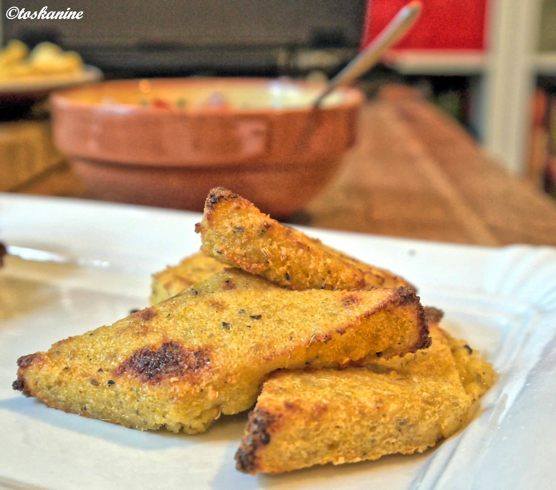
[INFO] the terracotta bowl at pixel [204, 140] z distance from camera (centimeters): 44.9
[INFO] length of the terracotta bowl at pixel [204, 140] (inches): 6.1
